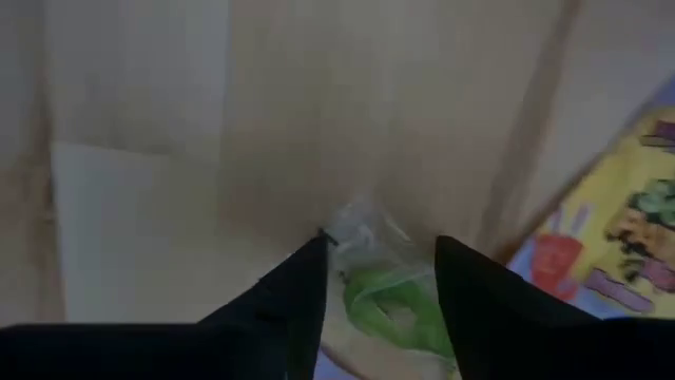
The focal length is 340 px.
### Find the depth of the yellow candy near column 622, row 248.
4.3 in

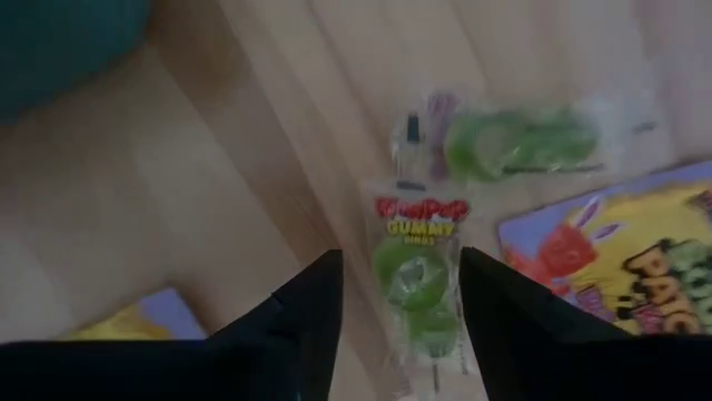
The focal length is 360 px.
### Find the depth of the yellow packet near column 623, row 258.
4.6 in

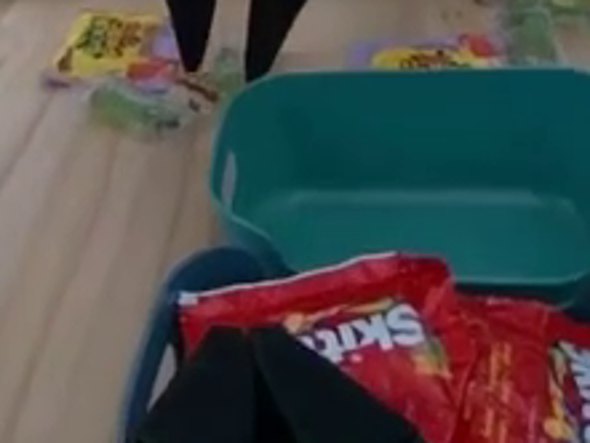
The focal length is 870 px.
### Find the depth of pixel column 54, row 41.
21.0 in

